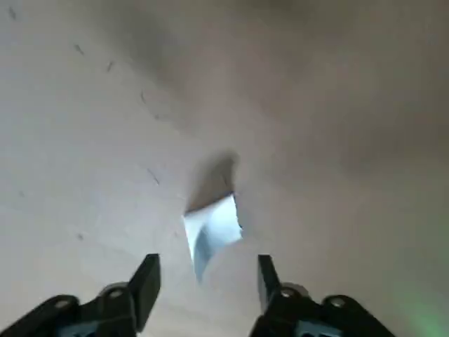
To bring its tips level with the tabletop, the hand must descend 3.1 inches.
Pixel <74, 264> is 0.0 inches above the tabletop.
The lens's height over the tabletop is 7.7 inches.
